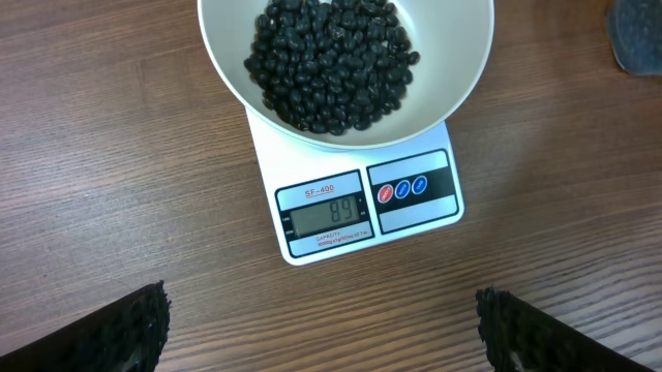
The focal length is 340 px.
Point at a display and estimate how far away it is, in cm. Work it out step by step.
Location: (334, 213)
Endpoints: (292, 225), (356, 207)
Span in the image = √((356 - 292)² + (225 - 207)²) = 66 px
True span ≈ 5.1 cm
Distance from the camera = focal length · true span / span in the image = 340 · 5.1 / 66 = 26.3 cm
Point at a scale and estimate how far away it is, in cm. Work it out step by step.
Location: (357, 199)
Endpoints: (266, 190), (450, 145)
Span in the image = √((450 - 266)² + (190 - 145)²) = 189 px
True span ≈ 15.0 cm
Distance from the camera = focal length · true span / span in the image = 340 · 15.0 / 189 = 27.0 cm
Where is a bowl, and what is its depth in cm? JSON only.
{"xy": [449, 25], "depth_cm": 22.7}
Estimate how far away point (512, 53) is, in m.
0.308
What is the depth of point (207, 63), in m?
0.281
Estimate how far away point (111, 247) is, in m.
0.262
